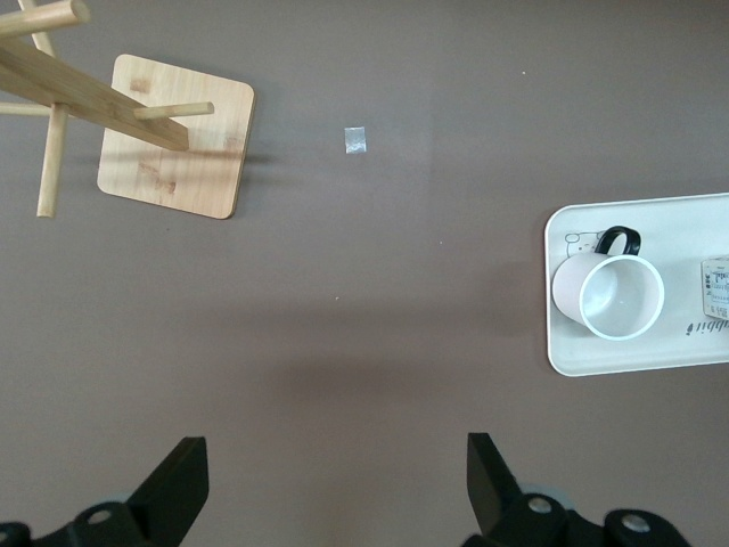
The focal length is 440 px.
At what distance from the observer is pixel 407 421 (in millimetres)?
577

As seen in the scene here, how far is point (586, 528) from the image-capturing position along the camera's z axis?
103mm

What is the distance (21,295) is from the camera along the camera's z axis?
1.771ft

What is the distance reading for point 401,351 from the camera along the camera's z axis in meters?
0.564

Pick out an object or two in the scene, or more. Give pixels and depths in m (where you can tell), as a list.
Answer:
- milk (718,288)
- tray (637,360): 0.576 m
- cup (611,296): 0.565 m

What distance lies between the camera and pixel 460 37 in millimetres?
515

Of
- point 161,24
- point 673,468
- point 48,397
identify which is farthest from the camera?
point 673,468

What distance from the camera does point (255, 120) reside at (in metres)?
0.521

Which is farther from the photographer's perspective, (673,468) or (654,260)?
(673,468)

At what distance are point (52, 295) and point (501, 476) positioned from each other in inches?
23.65

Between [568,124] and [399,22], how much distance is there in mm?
237

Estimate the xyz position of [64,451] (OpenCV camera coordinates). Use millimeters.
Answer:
(-395, 225, 569)

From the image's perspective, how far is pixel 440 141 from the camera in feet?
1.743

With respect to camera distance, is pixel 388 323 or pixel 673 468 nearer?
pixel 388 323

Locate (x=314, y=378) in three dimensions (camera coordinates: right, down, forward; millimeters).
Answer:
(-68, 128, 565)

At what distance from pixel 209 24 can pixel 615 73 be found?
48.4 centimetres

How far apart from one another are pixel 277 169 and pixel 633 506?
65.6 cm

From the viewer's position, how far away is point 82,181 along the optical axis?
0.525 metres
